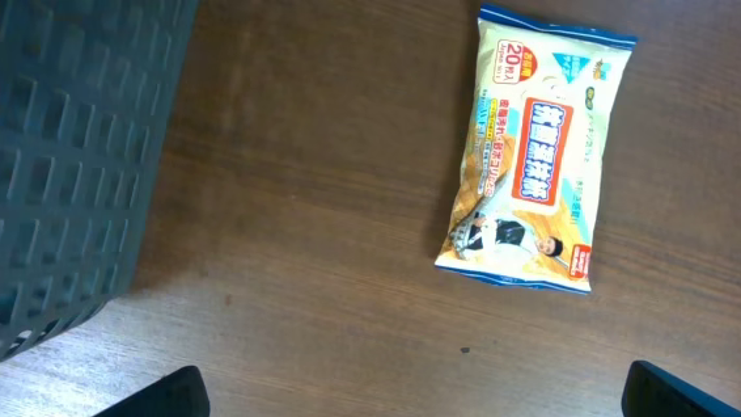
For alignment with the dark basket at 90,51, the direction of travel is left.
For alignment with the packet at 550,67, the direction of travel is right.
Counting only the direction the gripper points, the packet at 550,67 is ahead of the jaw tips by 30.7cm.
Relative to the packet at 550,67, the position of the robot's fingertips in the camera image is lower.
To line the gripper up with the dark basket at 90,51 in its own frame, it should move 19.0cm to the left and 6.1cm up.
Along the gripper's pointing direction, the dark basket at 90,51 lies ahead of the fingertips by 19.5cm.
